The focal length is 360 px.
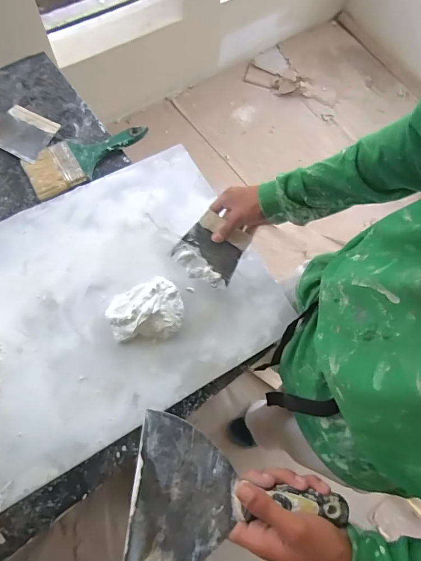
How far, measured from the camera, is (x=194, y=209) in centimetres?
64.3

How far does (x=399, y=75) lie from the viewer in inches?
73.24

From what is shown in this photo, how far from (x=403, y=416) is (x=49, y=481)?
45.7cm

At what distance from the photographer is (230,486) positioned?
0.366m

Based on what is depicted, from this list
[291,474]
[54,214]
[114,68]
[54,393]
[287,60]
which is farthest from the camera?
[287,60]

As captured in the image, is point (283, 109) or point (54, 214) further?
point (283, 109)

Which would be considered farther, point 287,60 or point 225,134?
point 287,60

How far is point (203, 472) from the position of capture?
367 millimetres

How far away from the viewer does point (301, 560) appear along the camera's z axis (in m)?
0.319

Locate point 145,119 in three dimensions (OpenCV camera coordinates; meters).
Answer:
(-0.305, -0.754, 1.653)

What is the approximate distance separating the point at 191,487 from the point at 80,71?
159.1cm

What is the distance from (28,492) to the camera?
488mm

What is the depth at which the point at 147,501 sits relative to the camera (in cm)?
35.3

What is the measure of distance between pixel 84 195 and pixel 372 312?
514mm

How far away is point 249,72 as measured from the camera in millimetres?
1844

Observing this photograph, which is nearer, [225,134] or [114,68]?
[114,68]

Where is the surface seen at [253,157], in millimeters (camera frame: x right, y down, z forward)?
(210, -603, 1741)

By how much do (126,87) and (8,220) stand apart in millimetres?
1251

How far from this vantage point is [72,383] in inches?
21.06

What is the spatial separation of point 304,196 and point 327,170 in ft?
0.141

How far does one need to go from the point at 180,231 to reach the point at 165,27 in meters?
1.226

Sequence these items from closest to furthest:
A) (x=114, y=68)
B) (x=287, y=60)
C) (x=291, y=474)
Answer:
1. (x=291, y=474)
2. (x=114, y=68)
3. (x=287, y=60)

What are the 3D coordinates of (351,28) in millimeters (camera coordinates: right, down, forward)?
(752, -1348, 1900)
